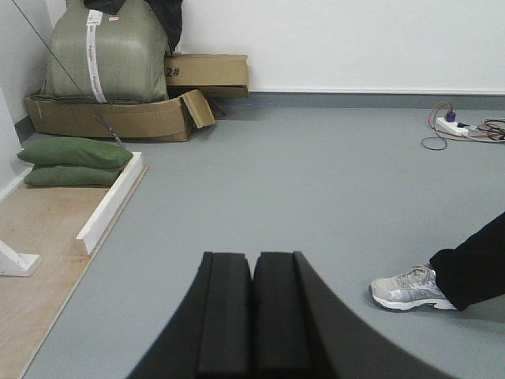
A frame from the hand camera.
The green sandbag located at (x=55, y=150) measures 0.12 m across.
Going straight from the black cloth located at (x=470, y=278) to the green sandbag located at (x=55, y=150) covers 1.67 m.
